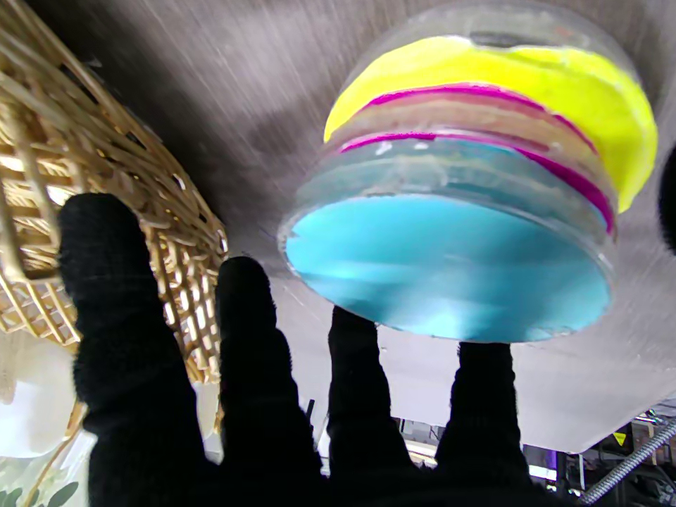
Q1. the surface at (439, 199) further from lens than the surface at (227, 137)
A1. nope

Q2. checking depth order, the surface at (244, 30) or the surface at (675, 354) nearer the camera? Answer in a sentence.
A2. I'd say the surface at (244, 30).

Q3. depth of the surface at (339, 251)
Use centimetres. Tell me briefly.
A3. Close to 10.3 cm.

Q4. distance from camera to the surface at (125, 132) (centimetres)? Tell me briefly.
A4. Around 14.2 cm.

